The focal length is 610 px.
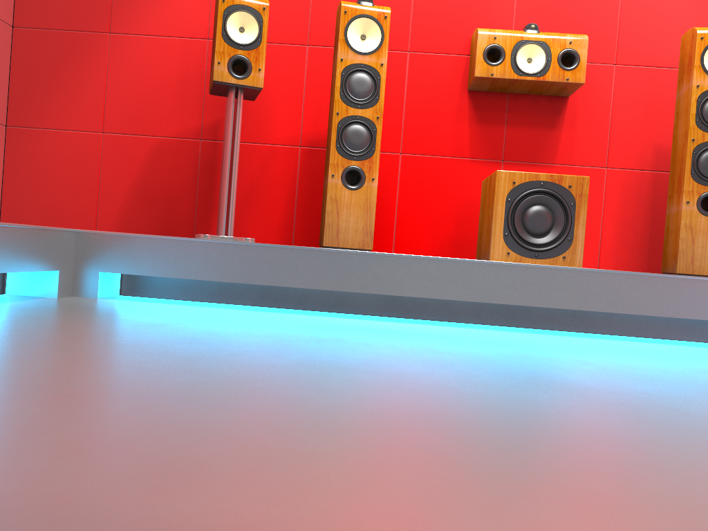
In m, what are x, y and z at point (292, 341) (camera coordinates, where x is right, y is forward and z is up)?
(-0.16, 1.60, -0.20)

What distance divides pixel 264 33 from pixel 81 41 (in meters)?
1.16

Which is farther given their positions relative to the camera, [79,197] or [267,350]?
[79,197]

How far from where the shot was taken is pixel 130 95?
10.1ft

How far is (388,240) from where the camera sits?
303 centimetres

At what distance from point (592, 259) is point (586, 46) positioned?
3.24 ft

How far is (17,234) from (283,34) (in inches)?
66.2

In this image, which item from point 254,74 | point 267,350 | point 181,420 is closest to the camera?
point 181,420

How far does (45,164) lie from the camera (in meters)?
3.10

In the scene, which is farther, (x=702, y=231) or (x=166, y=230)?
(x=166, y=230)

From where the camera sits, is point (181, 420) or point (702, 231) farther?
point (702, 231)

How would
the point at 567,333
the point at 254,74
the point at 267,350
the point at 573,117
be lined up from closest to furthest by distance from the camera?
the point at 267,350 → the point at 567,333 → the point at 254,74 → the point at 573,117

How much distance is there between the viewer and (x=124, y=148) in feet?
10.1

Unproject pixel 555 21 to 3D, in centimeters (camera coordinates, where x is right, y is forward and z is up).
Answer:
(98, 298, 119)

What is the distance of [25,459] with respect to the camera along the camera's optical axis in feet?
2.08

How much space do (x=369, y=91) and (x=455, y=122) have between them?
0.69 metres

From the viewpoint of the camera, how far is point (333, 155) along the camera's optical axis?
2.47m

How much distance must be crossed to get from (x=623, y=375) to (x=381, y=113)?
145 centimetres

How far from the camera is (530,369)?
4.73 ft

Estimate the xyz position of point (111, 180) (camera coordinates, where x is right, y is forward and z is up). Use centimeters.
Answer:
(-122, 308, 43)

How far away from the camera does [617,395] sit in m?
1.21

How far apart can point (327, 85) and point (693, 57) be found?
1.60m

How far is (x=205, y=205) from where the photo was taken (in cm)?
306
